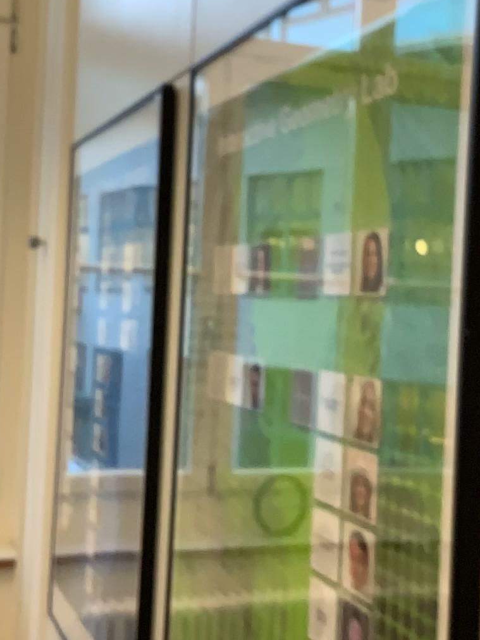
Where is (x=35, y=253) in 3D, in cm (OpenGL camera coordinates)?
(-58, 19, -291)

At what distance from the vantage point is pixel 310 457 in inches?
50.8

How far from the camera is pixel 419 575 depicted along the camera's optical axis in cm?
105

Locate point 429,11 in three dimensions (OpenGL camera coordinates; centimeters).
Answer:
(20, 32, -105)

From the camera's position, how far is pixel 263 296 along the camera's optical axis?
1446 millimetres

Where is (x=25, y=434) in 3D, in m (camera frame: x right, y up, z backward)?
(-0.62, -0.33, -3.00)

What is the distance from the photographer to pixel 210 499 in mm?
1631

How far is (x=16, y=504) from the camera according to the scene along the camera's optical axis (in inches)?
133

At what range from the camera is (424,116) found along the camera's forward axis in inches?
41.5

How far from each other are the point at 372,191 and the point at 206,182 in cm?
58

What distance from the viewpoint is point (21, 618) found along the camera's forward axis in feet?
10.2

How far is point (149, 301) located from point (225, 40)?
0.53m

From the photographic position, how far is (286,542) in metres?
1.34

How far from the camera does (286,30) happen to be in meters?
1.41

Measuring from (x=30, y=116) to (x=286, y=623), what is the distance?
223 centimetres
